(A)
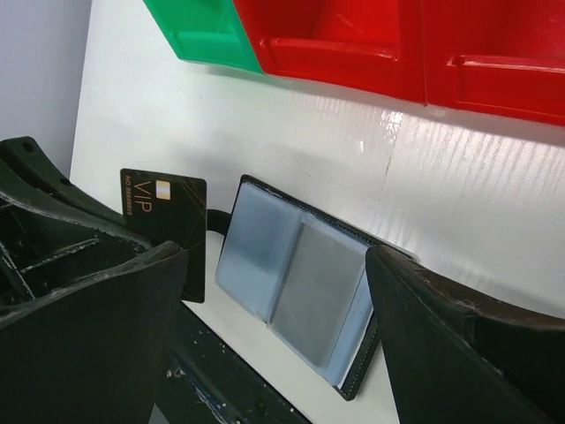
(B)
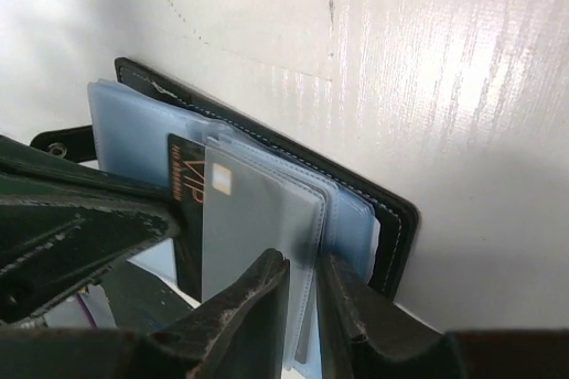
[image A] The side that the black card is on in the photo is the left.
